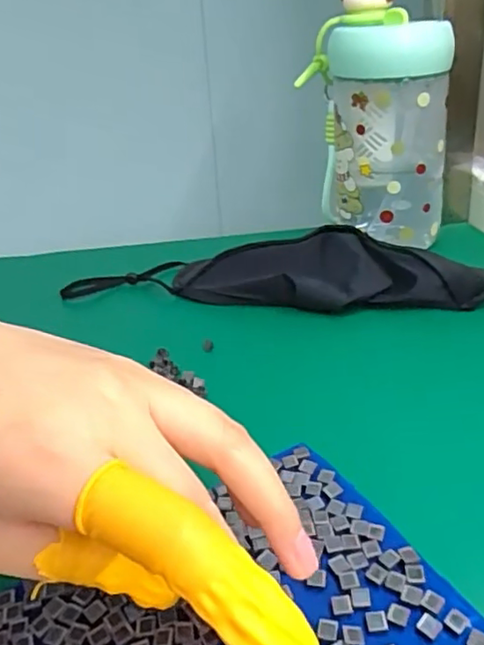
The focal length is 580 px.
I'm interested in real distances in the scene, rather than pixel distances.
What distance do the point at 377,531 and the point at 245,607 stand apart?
92 millimetres

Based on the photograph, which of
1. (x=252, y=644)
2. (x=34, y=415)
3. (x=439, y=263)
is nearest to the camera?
(x=252, y=644)

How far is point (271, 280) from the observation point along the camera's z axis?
0.367 m

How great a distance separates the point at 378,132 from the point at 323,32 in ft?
0.270

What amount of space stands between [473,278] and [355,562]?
203mm

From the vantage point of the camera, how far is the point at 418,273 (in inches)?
13.66

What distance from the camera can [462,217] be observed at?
0.471 meters

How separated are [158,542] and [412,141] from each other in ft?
1.148

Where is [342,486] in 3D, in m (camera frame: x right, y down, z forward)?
(0.040, 0.065, 0.232)

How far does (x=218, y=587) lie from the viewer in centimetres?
13.8

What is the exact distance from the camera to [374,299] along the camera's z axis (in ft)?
1.159

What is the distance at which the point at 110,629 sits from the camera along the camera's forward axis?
0.634 feet

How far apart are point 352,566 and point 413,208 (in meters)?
0.327

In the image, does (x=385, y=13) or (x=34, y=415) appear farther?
(x=385, y=13)

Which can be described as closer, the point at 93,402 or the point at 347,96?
the point at 93,402

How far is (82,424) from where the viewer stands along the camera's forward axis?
15.9 cm

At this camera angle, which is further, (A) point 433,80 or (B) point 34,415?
(A) point 433,80

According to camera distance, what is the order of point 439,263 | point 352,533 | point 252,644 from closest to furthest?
point 252,644 < point 352,533 < point 439,263

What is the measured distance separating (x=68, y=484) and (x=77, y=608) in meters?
0.075

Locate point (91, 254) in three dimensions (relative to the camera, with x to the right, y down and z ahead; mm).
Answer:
(-122, -56, 477)

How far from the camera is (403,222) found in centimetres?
46.9

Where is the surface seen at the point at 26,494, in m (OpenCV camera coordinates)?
(-0.053, 0.043, 0.152)

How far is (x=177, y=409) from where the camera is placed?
179 millimetres
